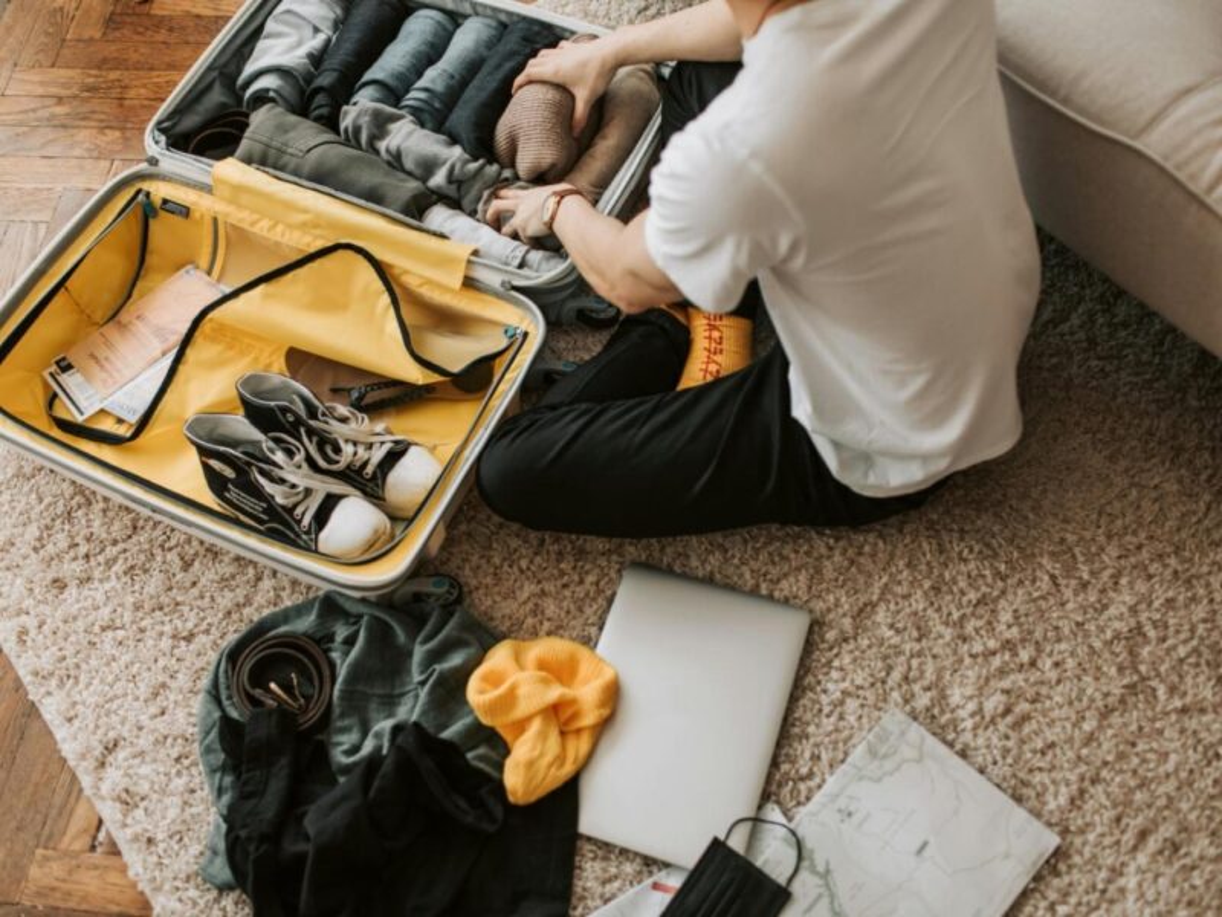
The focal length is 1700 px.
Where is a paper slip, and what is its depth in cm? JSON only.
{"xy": [130, 343], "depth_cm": 207.2}
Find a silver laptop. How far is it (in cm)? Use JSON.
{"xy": [689, 712], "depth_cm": 186.8}
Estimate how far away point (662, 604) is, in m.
1.929
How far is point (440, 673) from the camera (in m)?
1.877
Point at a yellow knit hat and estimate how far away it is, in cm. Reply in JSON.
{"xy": [543, 709], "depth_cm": 184.0}
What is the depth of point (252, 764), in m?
1.841
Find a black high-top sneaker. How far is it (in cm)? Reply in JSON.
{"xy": [283, 489], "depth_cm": 189.2}
